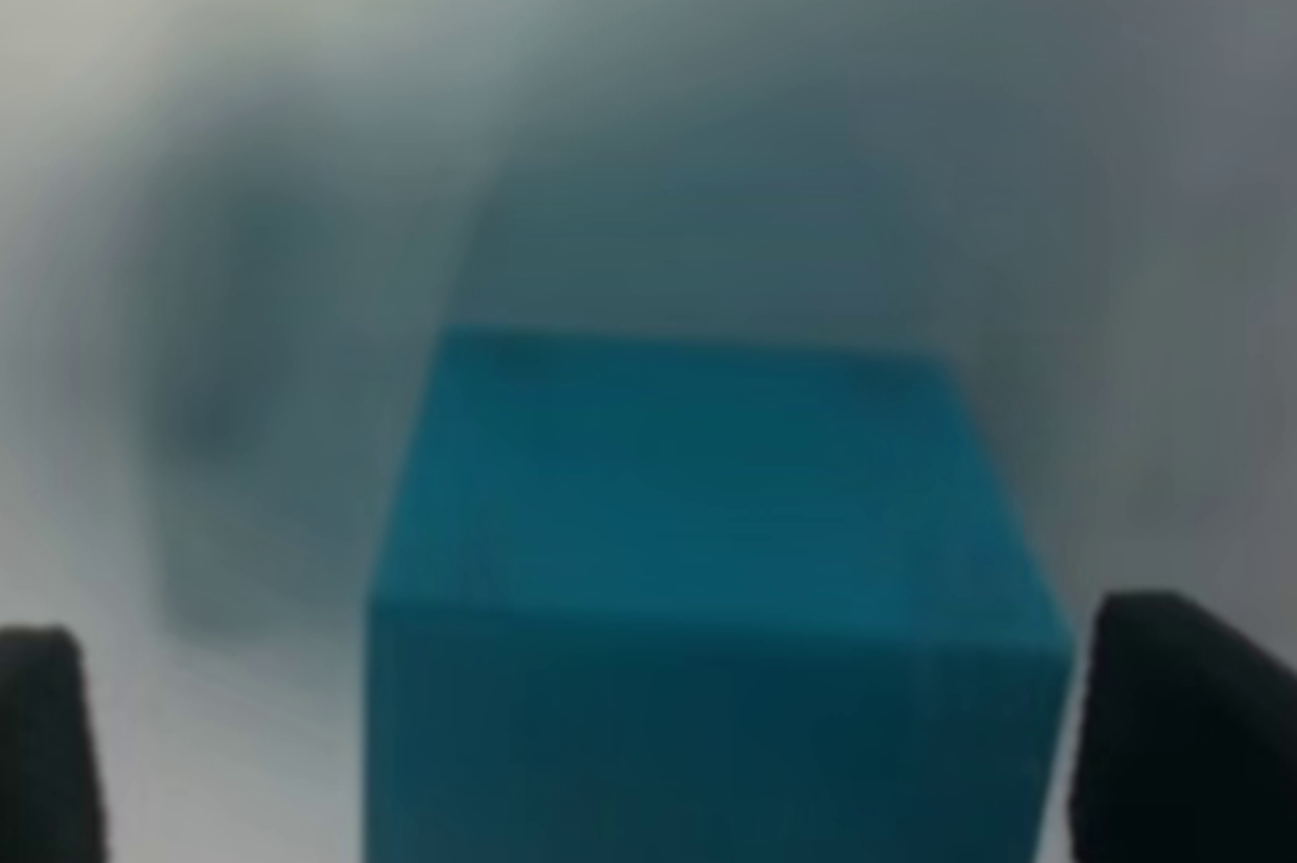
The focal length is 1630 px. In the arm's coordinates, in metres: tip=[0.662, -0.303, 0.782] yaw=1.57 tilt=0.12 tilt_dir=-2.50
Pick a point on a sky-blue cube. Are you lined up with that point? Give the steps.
Sky-blue cube: at (711, 617)
Going straight down, the gripper lands at: (548, 689)
Error right in the image ≈ 0.009 m
Error up in the image ≈ 0.017 m
Image right, in the arm's axes = (cos(yaw), sin(yaw)) = (cos(1.57), sin(1.57)) = (0.001, 1.000)
Image up, in the arm's axes = (-sin(yaw), cos(yaw)) = (-1.000, 0.001)
Move = error right × image right + error up × image up = 0.009 × (0.001, 1.000) + 0.017 × (-1.000, 0.001) = (-0.017, 0.009) m
New position = tip + move = (0.662, -0.303) + (-0.017, 0.009) = (0.645, -0.294) m
Distance to move = √((-0.017)² + 0.009²) = 0.019 m
Lined up (within 0.02 m)? 0.019 < 0.02, so yes
